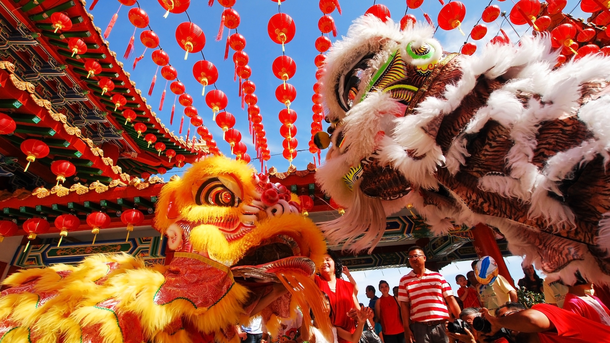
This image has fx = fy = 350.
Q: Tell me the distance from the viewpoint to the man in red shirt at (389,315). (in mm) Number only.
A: 4936
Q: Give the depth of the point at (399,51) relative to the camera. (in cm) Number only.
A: 177.2
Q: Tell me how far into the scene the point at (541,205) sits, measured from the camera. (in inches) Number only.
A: 54.9
